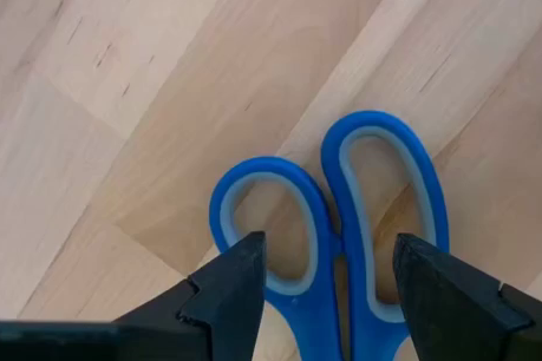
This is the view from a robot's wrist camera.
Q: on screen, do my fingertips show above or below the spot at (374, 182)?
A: Below.
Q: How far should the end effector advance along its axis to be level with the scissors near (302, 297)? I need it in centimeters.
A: Approx. 0.7 cm.
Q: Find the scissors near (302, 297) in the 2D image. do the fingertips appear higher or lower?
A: Higher.
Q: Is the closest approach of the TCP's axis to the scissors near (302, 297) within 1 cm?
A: No.
